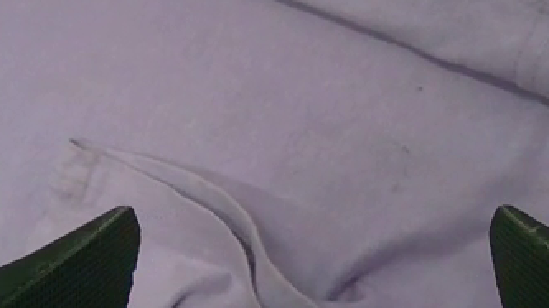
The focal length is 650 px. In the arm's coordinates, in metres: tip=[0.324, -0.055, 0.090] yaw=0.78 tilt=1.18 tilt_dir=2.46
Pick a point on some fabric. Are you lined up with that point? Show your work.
Fabric: pixel (282, 33)
Where the gripper would land if lowered straight down: (371, 258)
Offset right in the picture ≈ -0.032 m
Offset up in the picture ≈ 0.087 m
Picture right, in the arm's axes = (cos(yaw), sin(yaw)) = (cos(0.78), sin(0.78)) = (0.711, 0.703)
Picture up, in the arm's axes = (-sin(yaw), cos(yaw)) = (-0.703, 0.711)
Move = offset right · picture right + offset up · picture up = -0.032 · (0.711, 0.703) + 0.087 · (-0.703, 0.711) = (-0.084, 0.039) m
New position = tip + move = (0.324, -0.055) + (-0.084, 0.039) = (0.240, -0.016) m
Length of the move = √((-0.084)² + 0.039²) = 0.093 m
Lined up (within 0.02 m)? 0.093 ≥ 0.02, so no
